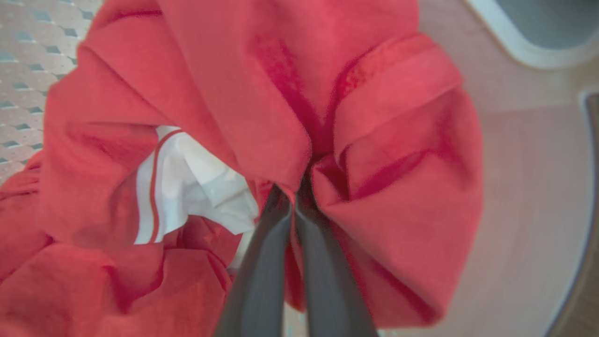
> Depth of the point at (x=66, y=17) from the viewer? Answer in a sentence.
The camera's distance to the point at (x=66, y=17) comes out to 11 cm.
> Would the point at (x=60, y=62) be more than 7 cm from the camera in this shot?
yep
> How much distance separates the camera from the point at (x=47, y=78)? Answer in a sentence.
The camera depth at the point at (x=47, y=78) is 13 cm.
